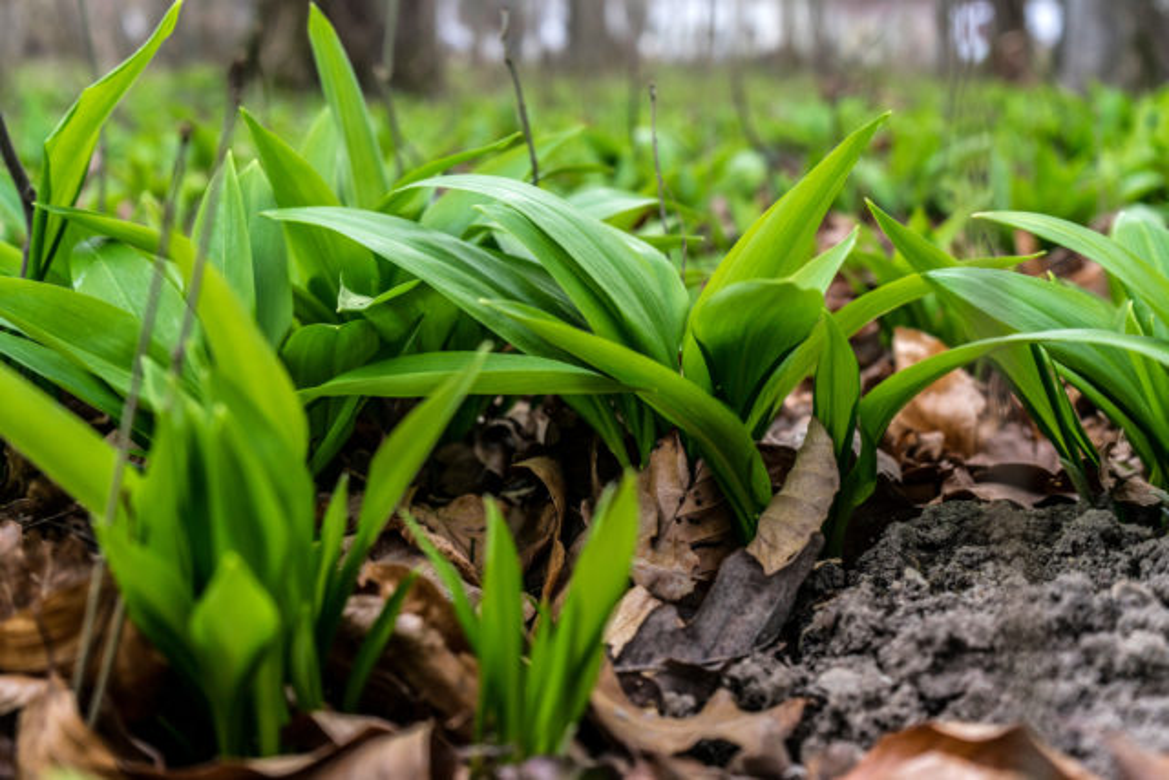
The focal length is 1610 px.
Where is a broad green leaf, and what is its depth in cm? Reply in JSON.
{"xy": [453, 364], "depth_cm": 55.1}
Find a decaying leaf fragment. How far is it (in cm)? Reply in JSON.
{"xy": [749, 576], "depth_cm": 53.5}
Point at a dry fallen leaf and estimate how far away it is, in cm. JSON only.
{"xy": [678, 525], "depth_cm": 56.7}
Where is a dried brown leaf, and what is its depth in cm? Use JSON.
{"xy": [799, 503], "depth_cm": 54.4}
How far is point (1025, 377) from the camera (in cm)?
56.4
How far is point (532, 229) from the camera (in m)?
0.566
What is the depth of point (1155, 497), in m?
0.556
